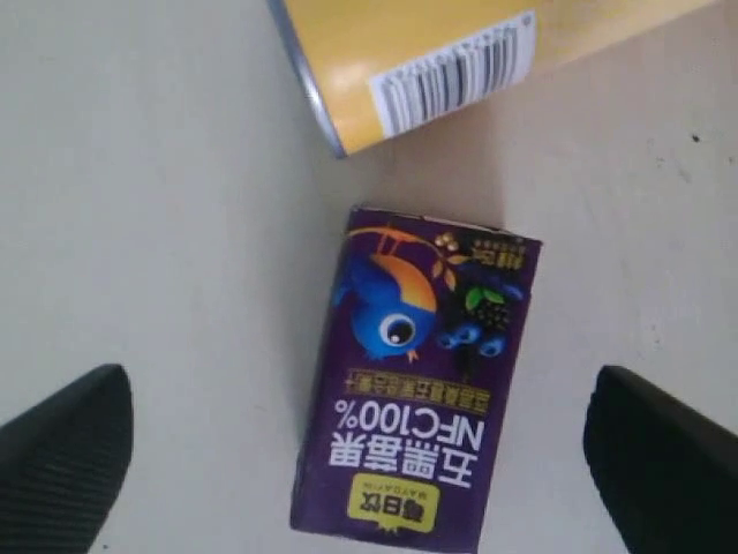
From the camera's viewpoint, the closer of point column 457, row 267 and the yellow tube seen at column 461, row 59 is the yellow tube seen at column 461, row 59.
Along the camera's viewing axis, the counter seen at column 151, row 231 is 17.3 centimeters out.
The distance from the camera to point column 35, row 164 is 17.1 centimeters.
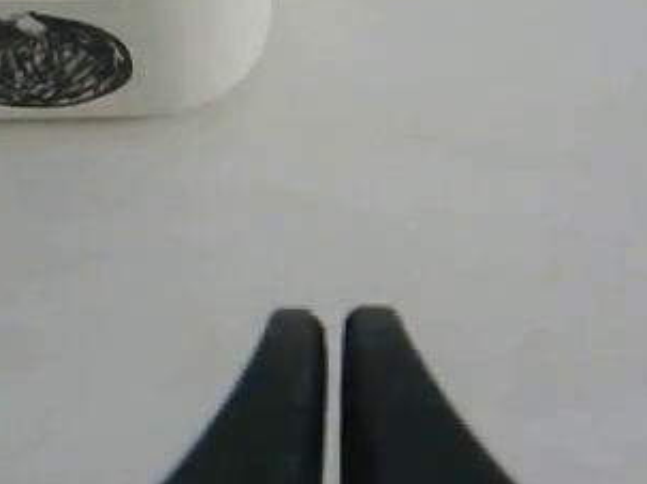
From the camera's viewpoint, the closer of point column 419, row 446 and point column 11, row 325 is point column 419, row 446.
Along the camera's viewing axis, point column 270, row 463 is 8.6 centimeters out.
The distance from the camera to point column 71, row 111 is 41.1 centimeters.
